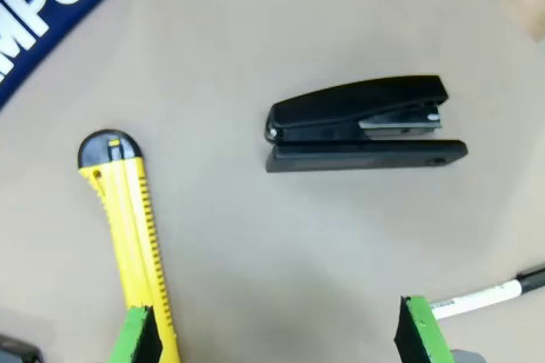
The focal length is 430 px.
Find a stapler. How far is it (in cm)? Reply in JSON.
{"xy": [347, 126], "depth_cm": 23.7}
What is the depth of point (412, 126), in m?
0.245
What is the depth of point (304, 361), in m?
0.244
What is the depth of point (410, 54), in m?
0.275
